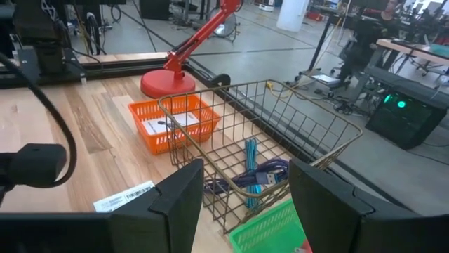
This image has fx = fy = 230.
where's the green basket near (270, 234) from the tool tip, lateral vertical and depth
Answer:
0.052 metres to the right, 0.195 metres down and 0.150 metres forward, gripper frame.
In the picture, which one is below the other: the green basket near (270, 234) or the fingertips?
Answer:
The green basket near (270, 234) appears below the fingertips in the picture.
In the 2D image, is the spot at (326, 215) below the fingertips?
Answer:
Yes.
